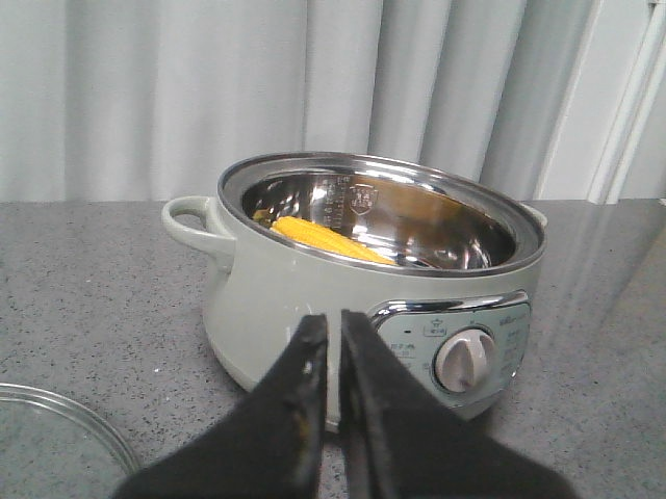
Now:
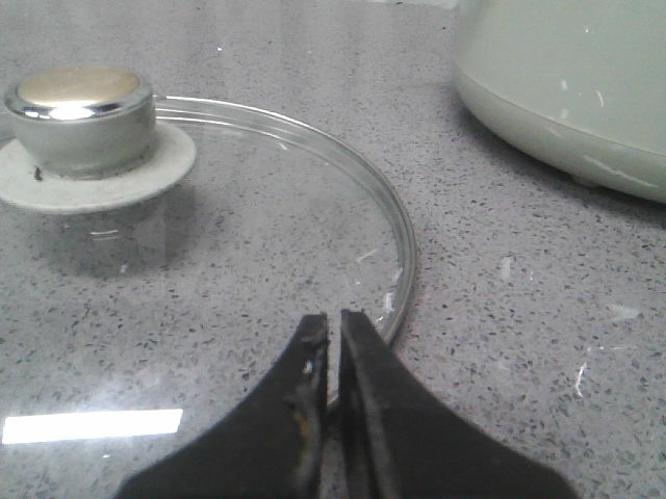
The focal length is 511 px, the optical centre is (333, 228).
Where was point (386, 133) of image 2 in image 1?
[149, 383]
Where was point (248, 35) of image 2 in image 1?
[26, 265]
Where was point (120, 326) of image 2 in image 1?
out of view
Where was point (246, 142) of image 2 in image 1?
[9, 422]
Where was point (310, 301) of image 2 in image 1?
out of view
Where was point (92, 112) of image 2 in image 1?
out of view
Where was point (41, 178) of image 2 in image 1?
out of view
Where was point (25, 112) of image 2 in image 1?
out of view
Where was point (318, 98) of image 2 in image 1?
[90, 345]
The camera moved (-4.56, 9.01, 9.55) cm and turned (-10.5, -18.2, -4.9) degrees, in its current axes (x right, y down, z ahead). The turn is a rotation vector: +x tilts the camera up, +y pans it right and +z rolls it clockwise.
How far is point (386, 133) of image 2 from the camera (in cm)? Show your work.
Match in image 1: (149, 383)
Lens distortion: small
Without the rotation = (149, 383) rotated by (10.5, 18.2, 4.9) degrees = (315, 270)
Parallax in y = 270 - 133 = 137 px
Pixels from centre = 270 - 228 = 42 px
Depth = (focal length * move down - pixels from centre * move ahead) / parallax = (511 * 9.01 - 42 * 9.55) / 137 = (4604.11 - 401.1) / 137 = 4203.01 / 137 = 30.7 cm
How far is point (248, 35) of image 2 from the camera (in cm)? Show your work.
Match in image 1: (26, 265)
Lens distortion: small
Without the rotation = (26, 265) rotated by (10.5, 18.2, 4.9) degrees = (218, 155)
Parallax in y = 155 - 35 = 120 px
Pixels from centre = 155 - 228 = -73 px
Depth = (focal length * move down - pixels from centre * move ahead) / parallax = (511 * 9.01 - (-73) * 9.55) / 120 = (4604.11 - (-697.15)) / 120 = 5301.26 / 120 = 44.2 cm
